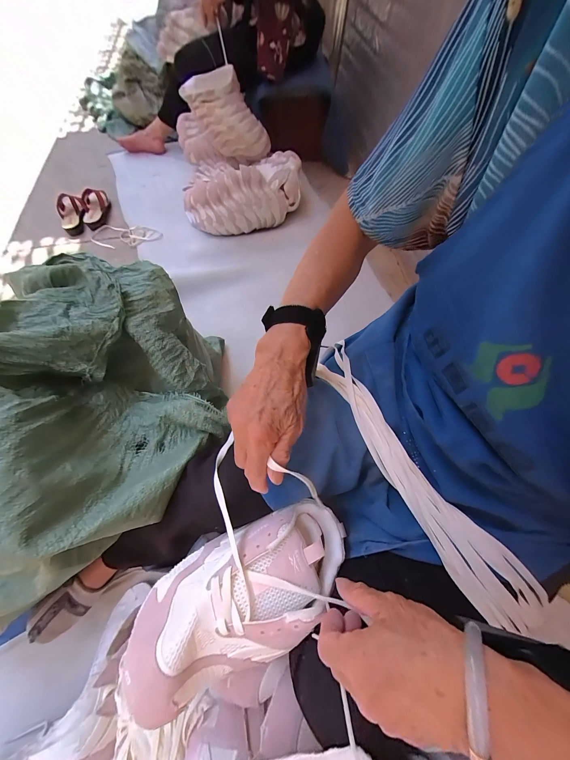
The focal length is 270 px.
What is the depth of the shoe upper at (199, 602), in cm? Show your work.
Edges: (120, 672), (343, 542)
Physical span ≈ 27.3 cm
Span in pixels = √((343 - 120)² + (672 - 542)²) = 258 px
Distance from the camera = focal length × physical span / span in pixels = 270 × 27.3 / 258 = 28.6 cm
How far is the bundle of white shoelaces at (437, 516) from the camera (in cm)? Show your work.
Edges: (319, 364), (534, 627)
Physical span ≈ 40.6 cm
Span in pixels = √((534 - 319)² + (627 - 364)²) = 340 px
Distance from the camera = focal length × physical span / span in pixels = 270 × 40.6 / 340 = 32.2 cm
